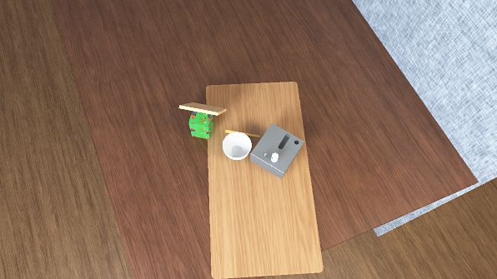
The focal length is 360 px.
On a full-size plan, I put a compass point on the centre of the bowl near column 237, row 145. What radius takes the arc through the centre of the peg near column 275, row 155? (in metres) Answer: about 0.126m
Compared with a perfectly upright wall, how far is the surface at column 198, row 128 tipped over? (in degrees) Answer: about 1 deg
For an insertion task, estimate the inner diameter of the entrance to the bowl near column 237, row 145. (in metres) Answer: about 0.088m
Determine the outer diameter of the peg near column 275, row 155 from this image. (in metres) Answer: about 0.020m
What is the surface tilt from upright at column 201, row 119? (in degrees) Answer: about 90 deg
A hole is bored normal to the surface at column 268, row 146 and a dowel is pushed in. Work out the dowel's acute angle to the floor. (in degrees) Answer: about 90 deg
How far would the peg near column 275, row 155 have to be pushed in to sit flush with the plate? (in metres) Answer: about 0.026m
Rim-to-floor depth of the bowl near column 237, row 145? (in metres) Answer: about 0.043m
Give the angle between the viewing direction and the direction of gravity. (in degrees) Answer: about 26 deg
